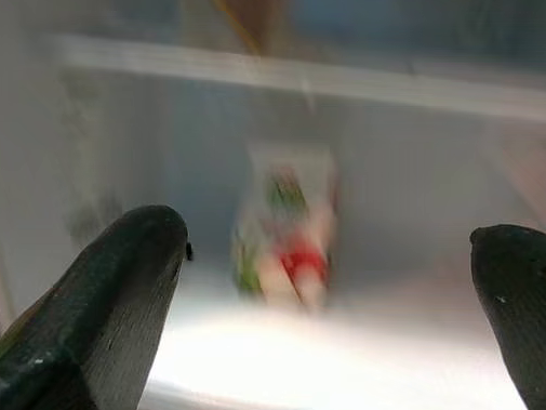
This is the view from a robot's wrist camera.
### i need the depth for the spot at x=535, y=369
Around 2.9 in.

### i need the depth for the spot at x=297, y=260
Around 12.9 in.

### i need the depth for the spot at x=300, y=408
Around 10.3 in.

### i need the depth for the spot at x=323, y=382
Around 10.9 in.

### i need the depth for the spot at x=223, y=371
Around 11.0 in.

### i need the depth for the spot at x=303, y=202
Around 12.7 in.

